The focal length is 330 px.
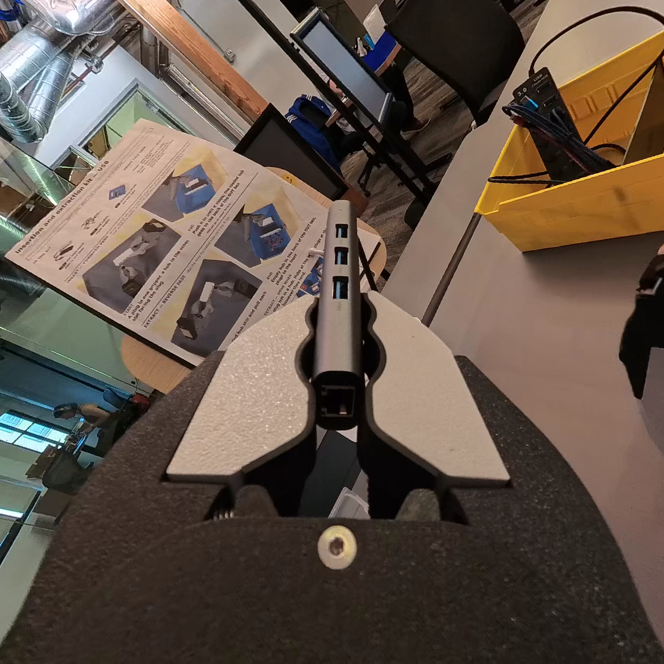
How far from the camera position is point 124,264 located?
0.42 meters

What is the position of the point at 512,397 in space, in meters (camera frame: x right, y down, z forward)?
(0.198, 0.070, 0.356)

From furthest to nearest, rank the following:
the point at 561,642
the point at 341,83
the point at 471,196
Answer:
the point at 341,83
the point at 471,196
the point at 561,642

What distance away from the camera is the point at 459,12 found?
3.743ft

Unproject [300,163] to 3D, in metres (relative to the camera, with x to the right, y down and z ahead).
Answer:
(-0.091, -0.495, 0.932)

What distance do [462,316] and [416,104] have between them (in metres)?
4.53

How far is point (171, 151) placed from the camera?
1.557ft

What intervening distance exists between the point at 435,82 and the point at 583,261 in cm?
454.2

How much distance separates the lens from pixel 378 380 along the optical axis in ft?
0.28

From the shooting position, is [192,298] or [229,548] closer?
[229,548]

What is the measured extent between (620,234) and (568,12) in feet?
2.97

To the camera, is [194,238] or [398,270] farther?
[398,270]

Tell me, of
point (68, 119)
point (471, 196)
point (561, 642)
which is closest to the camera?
point (561, 642)

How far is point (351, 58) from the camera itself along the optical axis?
91.0 cm

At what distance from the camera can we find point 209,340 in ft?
1.36

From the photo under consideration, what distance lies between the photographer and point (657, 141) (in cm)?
35.2

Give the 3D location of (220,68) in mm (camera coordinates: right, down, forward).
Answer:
(-873, -2077, 2492)

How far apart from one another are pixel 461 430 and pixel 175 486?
0.194 ft

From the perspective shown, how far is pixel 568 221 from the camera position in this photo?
36.4 centimetres

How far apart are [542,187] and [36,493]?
251.96 inches

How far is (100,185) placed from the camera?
472 millimetres

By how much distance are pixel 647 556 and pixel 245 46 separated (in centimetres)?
607.2
